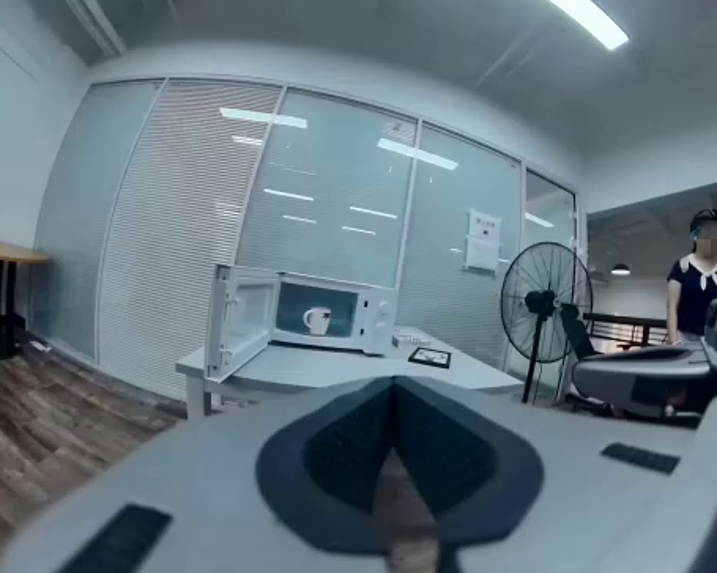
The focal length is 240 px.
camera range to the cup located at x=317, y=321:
84.7 cm.
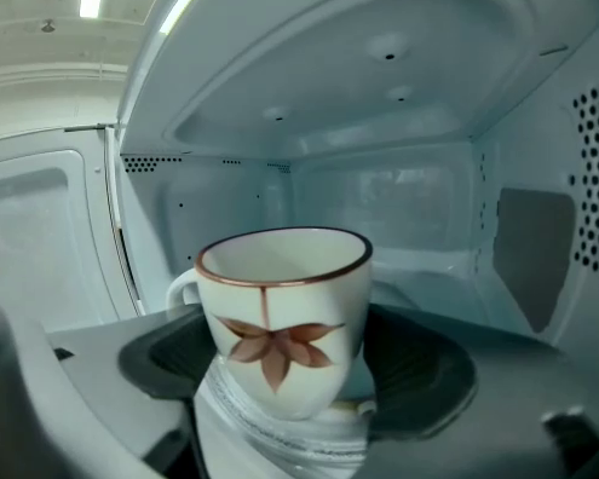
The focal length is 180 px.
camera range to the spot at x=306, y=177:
30.4 cm.
